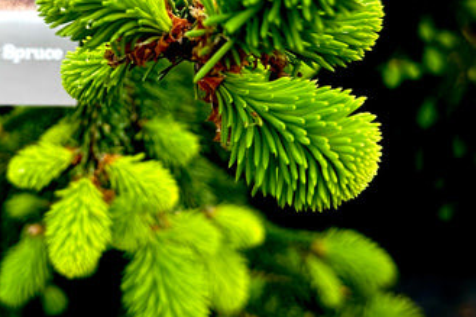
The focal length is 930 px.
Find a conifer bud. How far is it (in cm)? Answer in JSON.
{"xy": [78, 229], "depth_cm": 27.4}
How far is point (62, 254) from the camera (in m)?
0.27
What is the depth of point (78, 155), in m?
0.31
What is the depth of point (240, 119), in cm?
22.9
